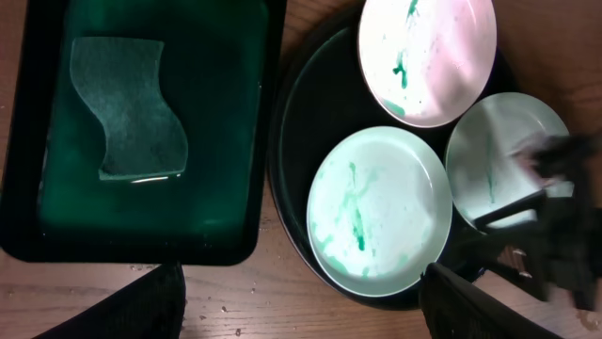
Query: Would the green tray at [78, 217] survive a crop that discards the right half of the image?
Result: Yes
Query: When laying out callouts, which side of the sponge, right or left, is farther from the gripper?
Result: Left
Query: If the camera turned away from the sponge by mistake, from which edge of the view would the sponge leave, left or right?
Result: Left
